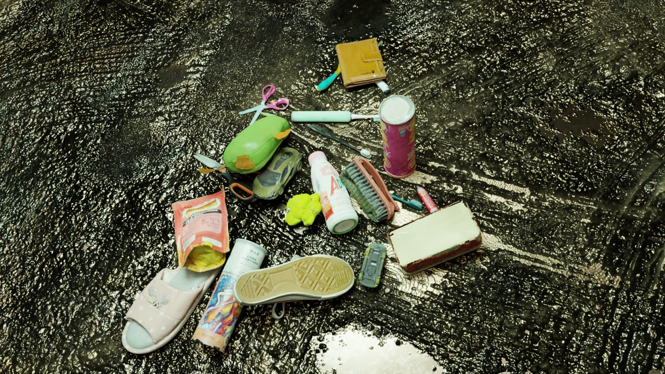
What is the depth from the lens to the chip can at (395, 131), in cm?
98.6
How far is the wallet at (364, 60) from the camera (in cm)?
119.4
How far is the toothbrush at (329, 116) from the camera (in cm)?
115.2
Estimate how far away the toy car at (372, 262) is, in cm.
96.0
